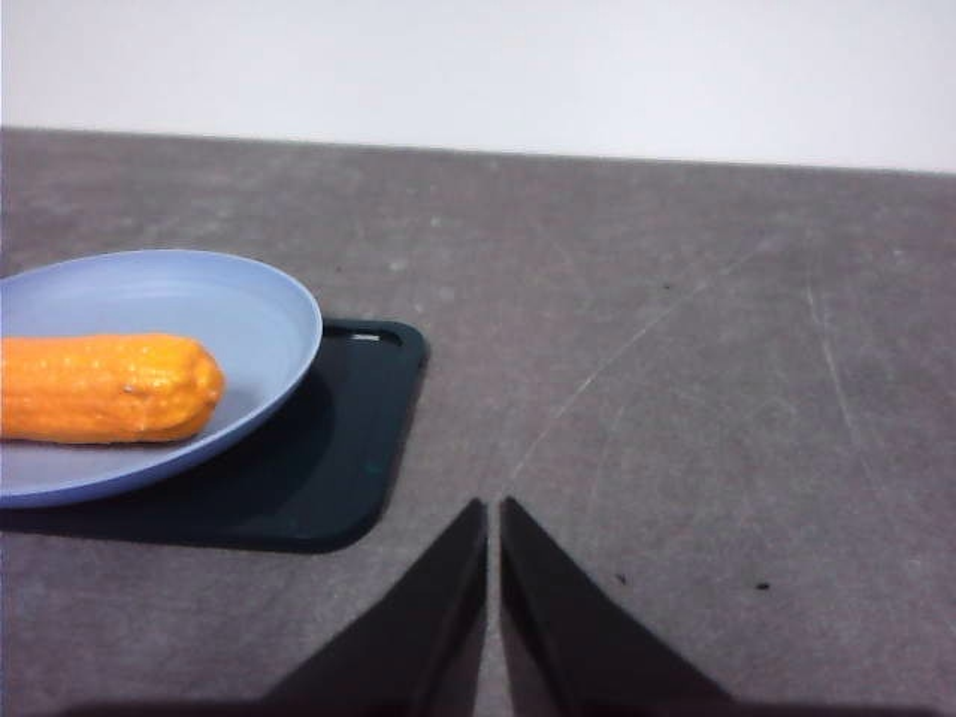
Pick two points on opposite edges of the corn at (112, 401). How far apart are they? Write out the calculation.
Physical span ~ 4.5 cm
Endpoints: (112, 335), (112, 442)
Span in the image = 442 - 335 = 107 px
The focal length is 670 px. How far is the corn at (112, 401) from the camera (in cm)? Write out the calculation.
Distance from the camera = focal length * physical span / span in the image = 670 * 4.5 / 107 = 28.2 cm
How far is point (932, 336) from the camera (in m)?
0.413
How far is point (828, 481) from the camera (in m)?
0.302
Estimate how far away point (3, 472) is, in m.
0.283
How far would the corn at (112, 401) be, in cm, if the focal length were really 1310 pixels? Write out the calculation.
Distance from the camera = focal length * physical span / span in the image = 1310 * 4.5 / 107 = 55.1 cm
